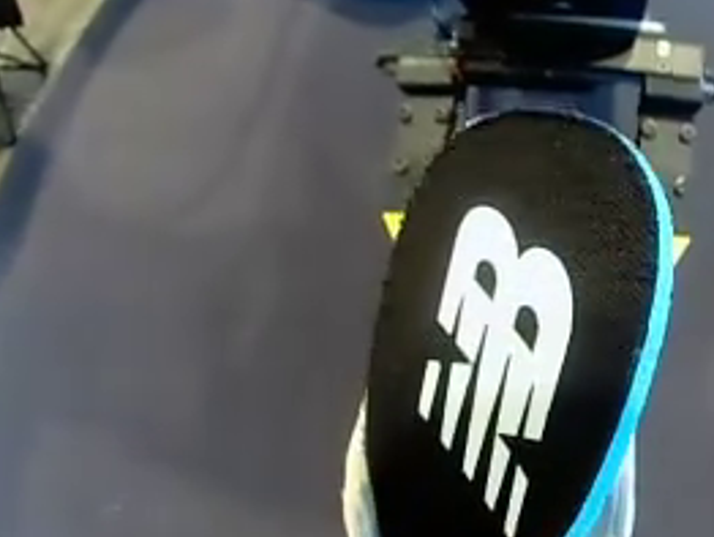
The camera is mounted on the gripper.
Operator: what depth is the point at (233, 478) at
1: 2.4 centimeters 2: 25.2 centimeters 3: 5.3 centimeters 4: 11.6 centimeters
Robot: 2
Operator: The point at (298, 516) — depth?
1: 38.1 centimeters 2: 23.8 centimeters
Robot: 2
Operator: Relative to the camera, is the point at (712, 211) nearer than the point at (137, 429)?
1: No 2: Yes
Robot: 2
Operator: Distance from camera to the point at (467, 36): does it exceed 8.9 centimeters?
1: No 2: Yes
Robot: 2
Operator: Can you tell how far the point at (312, 532) is from the camera?
1: 23.3 centimeters 2: 15.2 centimeters 3: 35.8 centimeters 4: 9.9 centimeters
Robot: 1
Operator: In the actual world, the point at (712, 211) is how far from the point at (137, 429)?
1: 14.7 centimeters 2: 30.8 centimeters 3: 135.5 centimeters 4: 64.6 centimeters
Robot: 2
